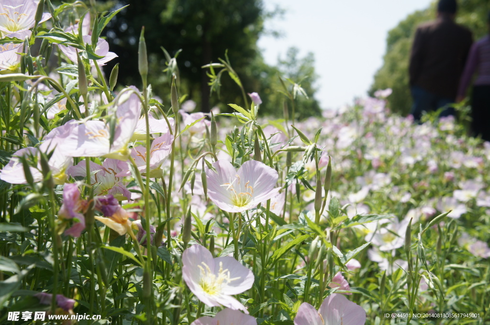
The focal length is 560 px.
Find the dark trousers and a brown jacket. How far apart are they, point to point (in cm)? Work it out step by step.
Dark trousers: at (429, 103), depth: about 432.6 cm
Brown jacket: at (439, 56), depth: about 430.2 cm
Difference across the image: about 36.7 cm
Depth difference = 432.6 - 430.2 = 2.4 cm
Straight-line distance = sqrt(difference across the image^2 + depth difference^2) = sqrt(36.7^2 + 2.4^2) = 36.8 cm
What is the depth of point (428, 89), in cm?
428.1
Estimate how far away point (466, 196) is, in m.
2.428
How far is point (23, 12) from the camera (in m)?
1.439
